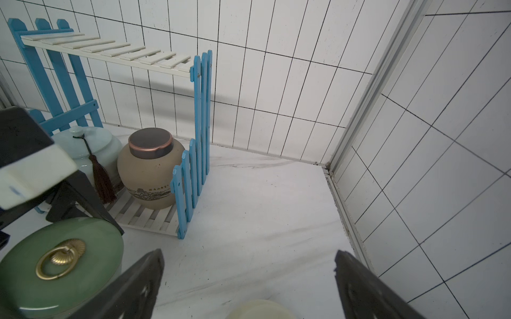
The sideways and vertical offset from the gripper's axis to the lid located at [41, 298] is 15 cm to the left and 5 cm down.
The brown jar lies ahead of the gripper tips, along the gripper axis, by 21 cm.
In the gripper's forward direction, the gap from the tips to the tassel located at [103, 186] measures 21 cm.
Measured sideways from the fingers, the position of the tassel is 27 cm to the left.
The brown jar lies to the gripper's left.
